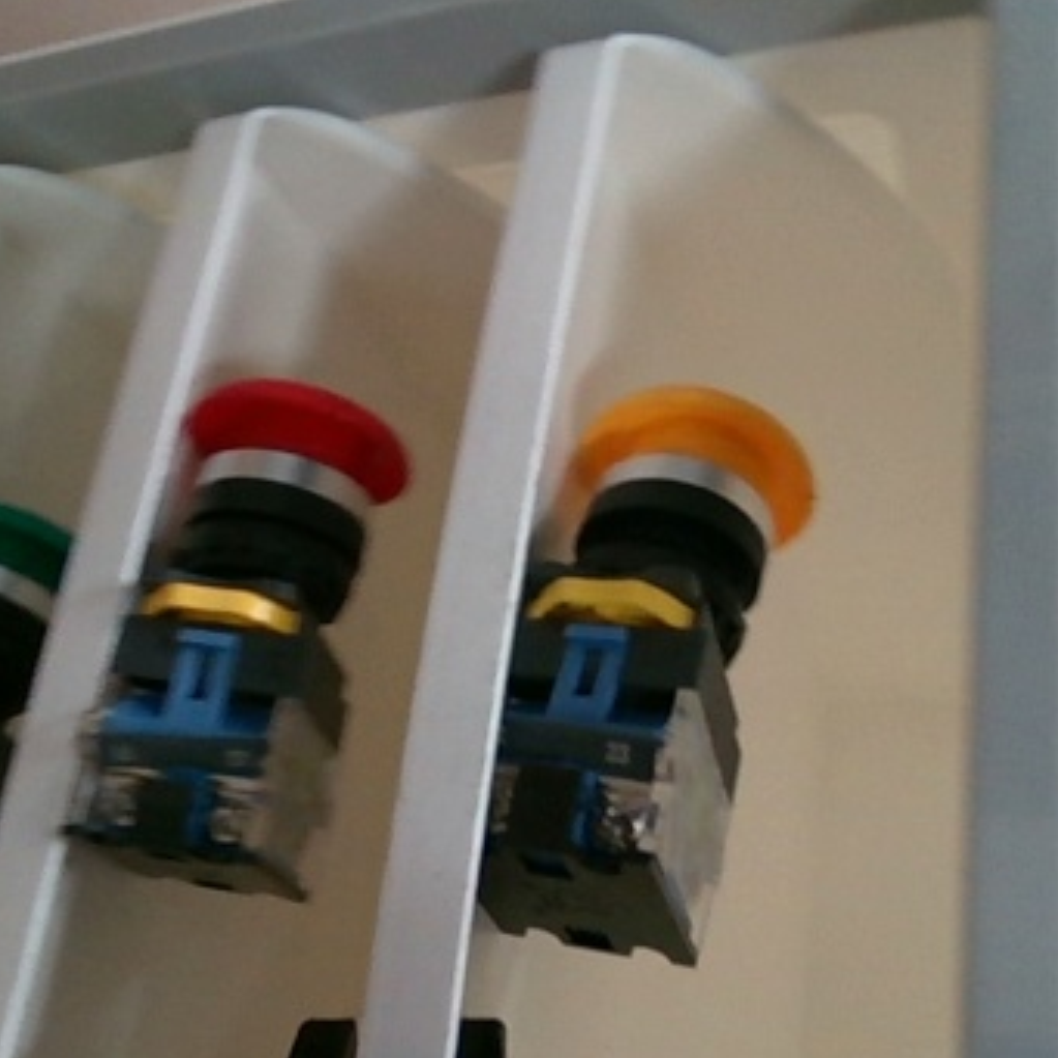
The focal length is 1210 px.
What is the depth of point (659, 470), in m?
0.177
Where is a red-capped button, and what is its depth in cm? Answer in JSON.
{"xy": [302, 420], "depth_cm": 19.1}
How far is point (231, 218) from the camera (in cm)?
20.4
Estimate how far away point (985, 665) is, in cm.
12.4
